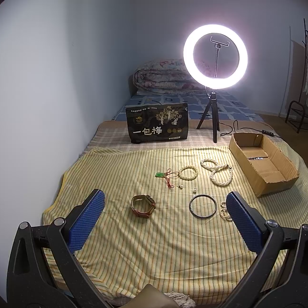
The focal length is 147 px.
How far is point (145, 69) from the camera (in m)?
1.109
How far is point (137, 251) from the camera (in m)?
0.243
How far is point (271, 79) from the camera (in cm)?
150.1
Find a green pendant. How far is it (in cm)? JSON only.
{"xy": [159, 175], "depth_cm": 42.9}
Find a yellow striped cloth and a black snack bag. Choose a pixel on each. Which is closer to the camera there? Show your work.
Yellow striped cloth: at (164, 249), depth ≈ 25.2 cm
Black snack bag: at (157, 123), depth ≈ 55.2 cm
Comparison: 25.2 < 55.2
Closer to the camera: yellow striped cloth
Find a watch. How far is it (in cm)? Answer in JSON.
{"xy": [143, 205], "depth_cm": 34.3}
